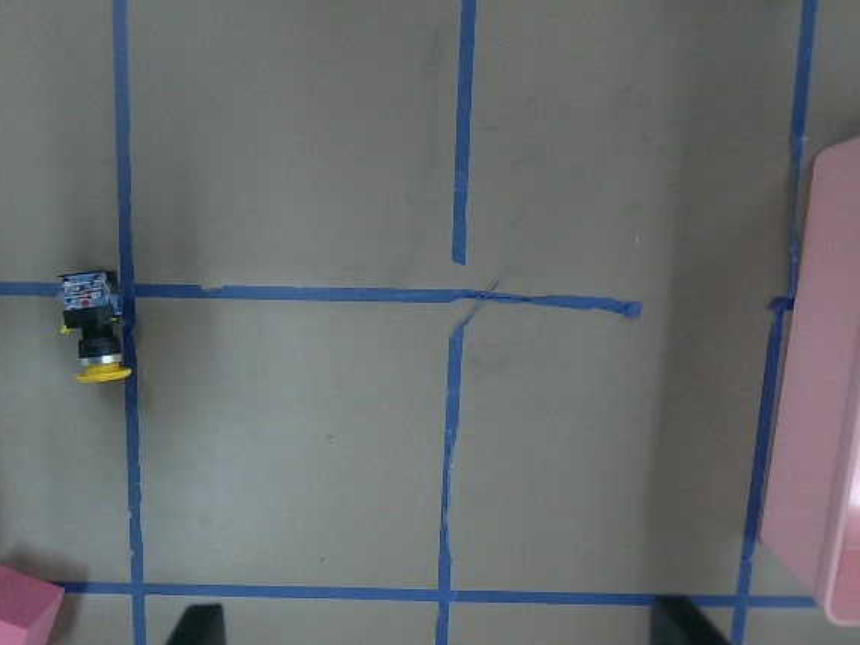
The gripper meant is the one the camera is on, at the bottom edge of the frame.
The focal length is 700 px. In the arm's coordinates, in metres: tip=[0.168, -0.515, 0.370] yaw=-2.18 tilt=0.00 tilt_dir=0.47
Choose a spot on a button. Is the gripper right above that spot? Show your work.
Button: pixel (92, 324)
Going straight down, the gripper lands at: (402, 391)
Error right in the image: about -0.216 m
Error up in the image: about 0.056 m
Image right, in the arm's axes = (cos(yaw), sin(yaw)) = (cos(-2.18), sin(-2.18)) = (-0.572, -0.820)
Image up, in the arm's axes = (-sin(yaw), cos(yaw)) = (0.820, -0.572)
Move = error right * image right + error up * image up = -0.216 * (-0.572, -0.820) + 0.056 * (0.820, -0.572) = (0.169, 0.145) m
New position = tip + move = (0.168, -0.515) + (0.169, 0.145) = (0.337, -0.370) m
Distance to move = sqrt(0.169^2 + 0.145^2) = 0.223 m
Lined up (within 0.02 m)? 0.223 >= 0.02, so no
